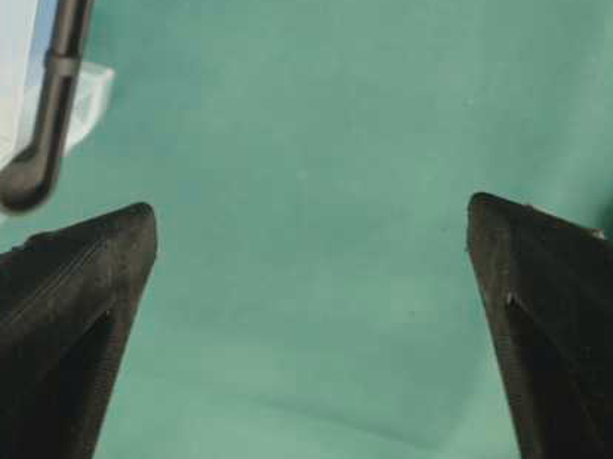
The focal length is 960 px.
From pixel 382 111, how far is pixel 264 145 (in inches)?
1.63

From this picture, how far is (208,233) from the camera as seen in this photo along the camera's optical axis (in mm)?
339

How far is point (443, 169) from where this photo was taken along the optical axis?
0.32 metres

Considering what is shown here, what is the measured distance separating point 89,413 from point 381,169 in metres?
0.20

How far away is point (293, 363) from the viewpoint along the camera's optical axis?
0.36m

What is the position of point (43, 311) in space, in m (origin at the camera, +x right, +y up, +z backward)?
(-0.031, -0.010, -0.115)

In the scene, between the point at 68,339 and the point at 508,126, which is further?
the point at 508,126

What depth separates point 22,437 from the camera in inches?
4.91

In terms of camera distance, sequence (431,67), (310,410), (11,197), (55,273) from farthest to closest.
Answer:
(310,410) → (431,67) → (11,197) → (55,273)

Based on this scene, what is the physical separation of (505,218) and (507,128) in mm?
176

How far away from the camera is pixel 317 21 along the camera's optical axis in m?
0.30

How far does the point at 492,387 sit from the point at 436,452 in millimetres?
37

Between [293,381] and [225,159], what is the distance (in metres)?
0.09

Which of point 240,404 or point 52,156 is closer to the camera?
point 52,156

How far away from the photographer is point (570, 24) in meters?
0.29

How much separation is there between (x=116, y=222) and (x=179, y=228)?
7.76 inches

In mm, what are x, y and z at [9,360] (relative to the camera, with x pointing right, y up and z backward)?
(-32, -14, -106)

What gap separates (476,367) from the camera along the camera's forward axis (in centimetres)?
35.1

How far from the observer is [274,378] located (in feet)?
1.19

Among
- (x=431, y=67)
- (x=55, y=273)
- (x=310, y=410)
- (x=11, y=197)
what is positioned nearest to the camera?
(x=55, y=273)

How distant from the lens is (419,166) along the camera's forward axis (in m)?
0.32

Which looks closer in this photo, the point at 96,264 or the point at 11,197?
the point at 96,264

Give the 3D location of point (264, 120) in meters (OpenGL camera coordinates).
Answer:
(-0.014, 0.036, -0.317)
